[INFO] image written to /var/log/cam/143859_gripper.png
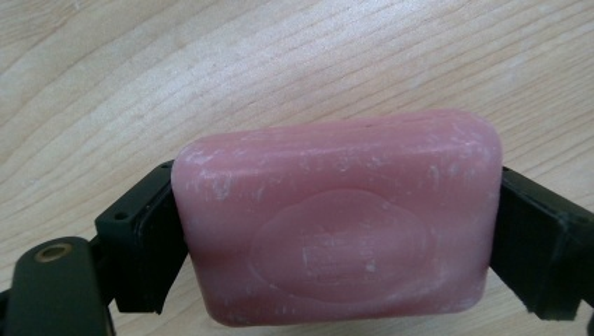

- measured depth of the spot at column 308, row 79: 11.5 cm
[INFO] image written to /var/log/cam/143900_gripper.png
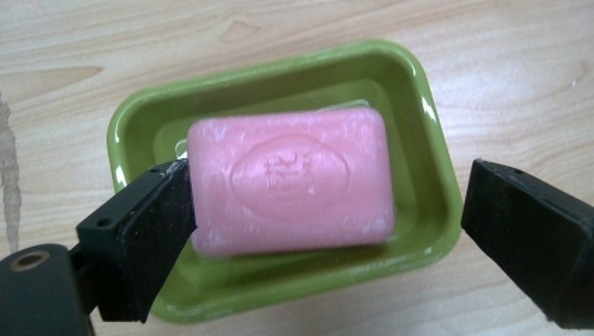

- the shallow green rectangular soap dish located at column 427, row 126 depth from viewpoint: 11.8 cm
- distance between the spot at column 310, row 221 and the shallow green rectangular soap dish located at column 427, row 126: 5.9 cm
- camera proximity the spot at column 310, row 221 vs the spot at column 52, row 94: the spot at column 310, row 221
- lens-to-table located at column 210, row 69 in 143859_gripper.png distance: 11.5 cm
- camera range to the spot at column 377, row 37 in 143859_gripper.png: 11.3 cm
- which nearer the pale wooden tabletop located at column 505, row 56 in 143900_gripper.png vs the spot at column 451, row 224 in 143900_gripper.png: the spot at column 451, row 224 in 143900_gripper.png
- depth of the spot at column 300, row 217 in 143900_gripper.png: 10.6 cm
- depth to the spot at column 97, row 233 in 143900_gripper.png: 6.1 cm
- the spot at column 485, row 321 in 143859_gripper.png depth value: 12.9 cm
